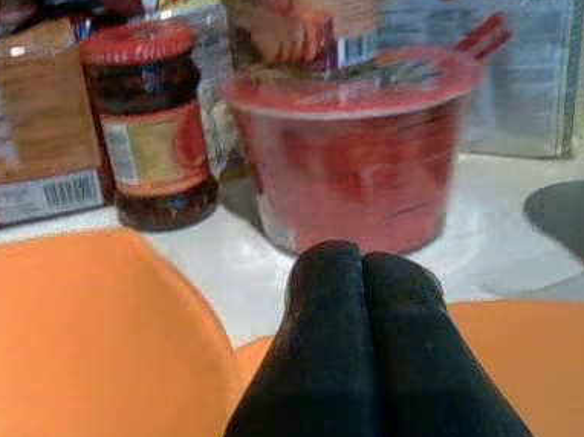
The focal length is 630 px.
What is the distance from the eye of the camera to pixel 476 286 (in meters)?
0.280

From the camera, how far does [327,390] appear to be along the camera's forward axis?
2.45 inches

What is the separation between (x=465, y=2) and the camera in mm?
360

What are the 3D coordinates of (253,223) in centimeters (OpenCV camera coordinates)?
(-2.2, 0.3, 35.6)

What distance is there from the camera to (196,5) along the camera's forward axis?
36.3cm

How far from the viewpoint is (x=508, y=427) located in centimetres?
6.1

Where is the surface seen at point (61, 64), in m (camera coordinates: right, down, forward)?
(-0.123, -0.083, 0.339)

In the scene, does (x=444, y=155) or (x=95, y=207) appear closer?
(x=444, y=155)

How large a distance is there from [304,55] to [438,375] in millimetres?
260

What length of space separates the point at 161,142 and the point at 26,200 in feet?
0.319

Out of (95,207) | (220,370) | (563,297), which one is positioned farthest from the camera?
(95,207)

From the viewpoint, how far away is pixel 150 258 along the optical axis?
0.214 meters

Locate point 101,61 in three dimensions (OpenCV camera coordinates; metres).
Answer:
(-0.094, -0.078, 0.312)

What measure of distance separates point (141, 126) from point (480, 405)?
0.288 meters

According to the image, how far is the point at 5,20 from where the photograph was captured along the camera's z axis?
0.333 m

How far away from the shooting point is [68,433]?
0.679 ft

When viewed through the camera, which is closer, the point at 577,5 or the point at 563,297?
the point at 563,297

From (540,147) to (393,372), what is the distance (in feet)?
1.173

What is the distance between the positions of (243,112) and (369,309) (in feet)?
0.706

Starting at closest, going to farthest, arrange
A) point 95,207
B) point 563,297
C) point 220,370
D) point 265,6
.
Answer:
1. point 220,370
2. point 563,297
3. point 265,6
4. point 95,207

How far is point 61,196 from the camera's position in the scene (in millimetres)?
372

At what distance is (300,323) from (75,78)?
0.308m

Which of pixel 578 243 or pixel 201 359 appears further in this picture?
pixel 578 243
